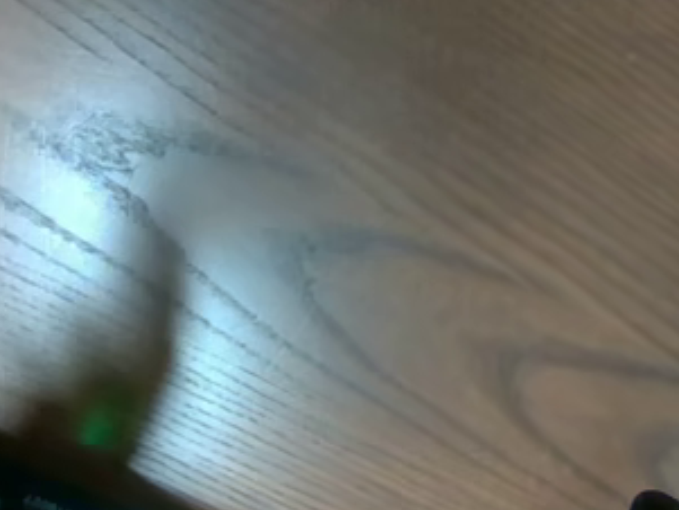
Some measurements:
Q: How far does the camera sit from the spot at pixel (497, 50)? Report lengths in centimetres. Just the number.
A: 29
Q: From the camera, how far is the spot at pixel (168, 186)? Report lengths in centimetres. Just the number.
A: 30
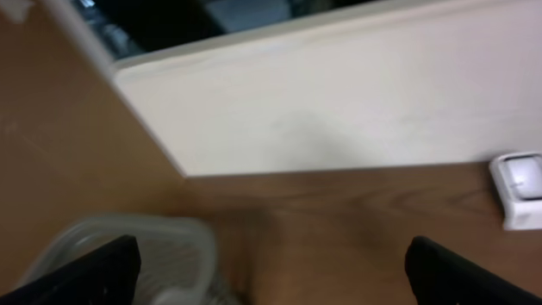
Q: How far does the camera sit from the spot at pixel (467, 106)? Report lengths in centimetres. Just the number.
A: 52
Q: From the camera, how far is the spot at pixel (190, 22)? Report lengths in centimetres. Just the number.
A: 57
